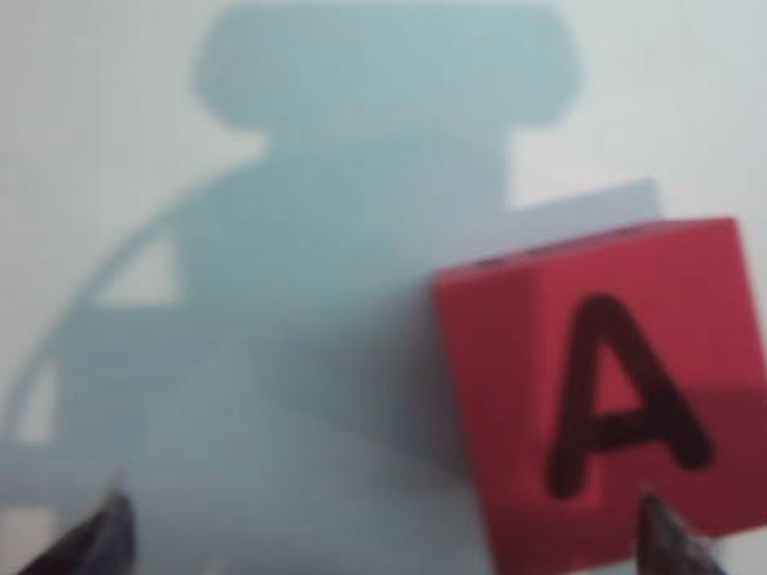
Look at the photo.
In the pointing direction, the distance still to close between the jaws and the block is 2.8 centimeters.
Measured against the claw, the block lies right.
